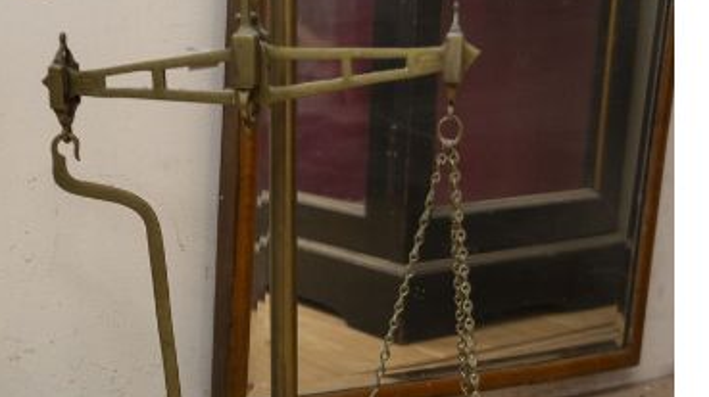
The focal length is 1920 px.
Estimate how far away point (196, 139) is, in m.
1.866
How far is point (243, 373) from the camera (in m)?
1.891
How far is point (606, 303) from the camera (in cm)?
220.7
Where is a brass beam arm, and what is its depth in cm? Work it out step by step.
Location: (256, 71)
Edge pixels: (45, 83), (479, 52)
Apparent size = sqrt((479 - 45)^2 + (83 - 52)^2) = 435 px
Real size: about 35.6 cm
Depth = focal length * real size / apparent size = 1920 * 35.6 / 435 = 157.1 cm
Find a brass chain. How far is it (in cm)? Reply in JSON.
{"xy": [465, 351], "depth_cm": 159.6}
